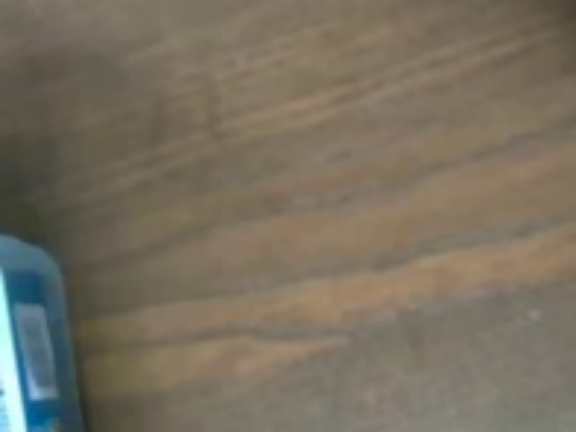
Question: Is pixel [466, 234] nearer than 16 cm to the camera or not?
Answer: no

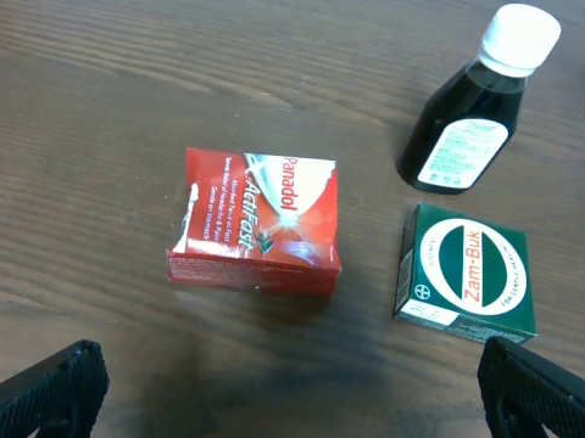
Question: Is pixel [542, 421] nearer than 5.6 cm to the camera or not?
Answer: no

